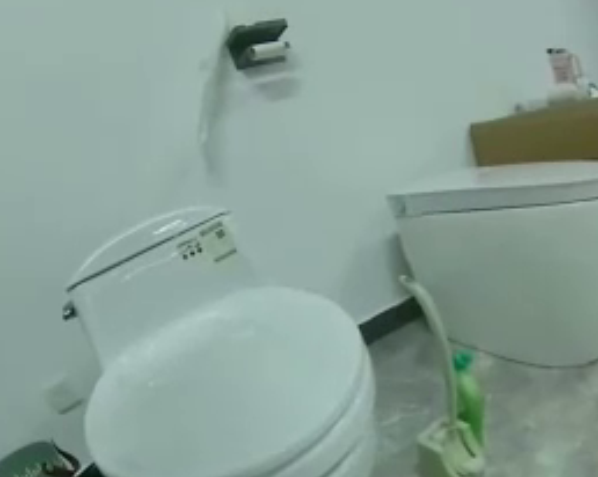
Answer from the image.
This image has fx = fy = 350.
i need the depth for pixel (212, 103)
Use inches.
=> 42.9
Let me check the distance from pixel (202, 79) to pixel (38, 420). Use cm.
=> 114.8
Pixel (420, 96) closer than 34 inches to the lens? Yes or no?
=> no
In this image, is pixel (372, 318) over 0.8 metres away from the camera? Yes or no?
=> yes
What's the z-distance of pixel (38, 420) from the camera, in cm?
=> 78.5
